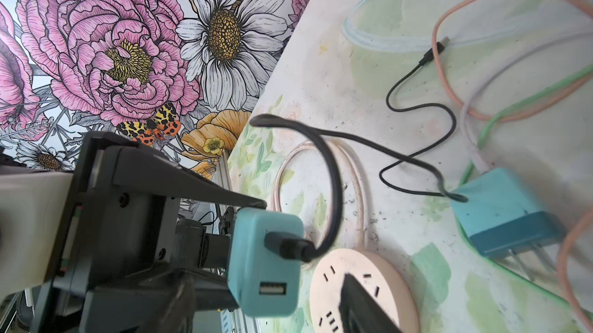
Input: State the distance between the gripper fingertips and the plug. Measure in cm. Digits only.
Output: 0.8
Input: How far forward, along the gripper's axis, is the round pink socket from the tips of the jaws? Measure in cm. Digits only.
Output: 6.8
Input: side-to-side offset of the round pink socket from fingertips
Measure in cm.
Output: 10.7 right
